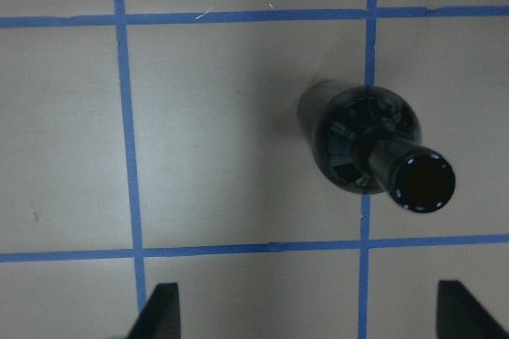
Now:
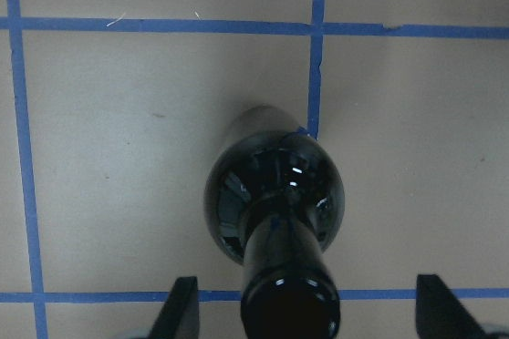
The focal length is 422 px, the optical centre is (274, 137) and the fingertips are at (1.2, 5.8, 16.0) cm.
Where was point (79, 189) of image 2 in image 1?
[173, 157]
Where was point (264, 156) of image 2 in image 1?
[358, 105]
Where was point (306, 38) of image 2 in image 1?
[362, 22]
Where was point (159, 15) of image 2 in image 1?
[239, 8]
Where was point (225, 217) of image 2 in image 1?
[334, 152]
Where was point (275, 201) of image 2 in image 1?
[376, 132]
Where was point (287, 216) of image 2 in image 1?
[392, 138]
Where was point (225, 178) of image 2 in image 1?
[329, 125]
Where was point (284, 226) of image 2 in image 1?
[393, 141]
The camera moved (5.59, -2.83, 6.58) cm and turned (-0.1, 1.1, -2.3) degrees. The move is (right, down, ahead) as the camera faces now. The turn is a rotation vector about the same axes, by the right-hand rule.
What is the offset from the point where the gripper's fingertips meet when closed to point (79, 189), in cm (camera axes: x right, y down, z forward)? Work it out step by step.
Same point in image 1: (173, 157)
Lens distortion: small
With the camera's turn undone = (173, 157) rotated by (0.1, -1.1, 2.3) degrees = (164, 152)
Shift in x = 164 - 79 = 85 px
Pixels from centre = 164 - 274 = -110 px
Depth = (focal length × move right - pixels from centre × move ahead) / shift = (422 × 5.59 - (-110) × 6.58) / 85 = (2358.98 - (-723.8)) / 85 = 3082.78 / 85 = 36.3 cm
Right of the camera = (x - centre x) × depth / focal length = (79 - 274) × 36.3 / 422 = -16.8 cm
Down from the camera = (y - centre y) × depth / focal length = (189 - 137) × 36.3 / 422 = 4.5 cm
From the fingertips = (right, down, depth) - fingertips = (-16.8, 4.5, 36.3) - (1.2, 5.8, 16.0) = (-18.0, -1.3, 20.3) cm
Between the fingers? no
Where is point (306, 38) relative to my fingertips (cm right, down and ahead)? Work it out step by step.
Same point in image 1: (362, 22)
Lens distortion: small
With the camera's turn undone = (362, 22) rotated by (0.1, -1.1, 2.3) degrees = (358, 25)
Shift in x = 358 - 306 = 52 px
Pixels from centre = 358 - 274 = 84 px
Depth = (focal length × move right - pixels from centre × move ahead) / shift = (422 × 5.59 - 84 × 6.58) / 52 = (2358.98 - 552.72) / 52 = 1806.26 / 52 = 34.7 cm
Right of the camera = (x - centre x) × depth / focal length = (306 - 274) × 34.7 / 422 = 2.6 cm
Down from the camera = (y - centre y) × depth / focal length = (38 - 137) × 34.7 / 422 = -8.1 cm
From the fingertips = (right, down, depth) - fingertips = (2.6, -8.1, 34.7) - (1.2, 5.8, 16.0) = (1.4, -13.9, 18.7) cm
Between the fingers? no
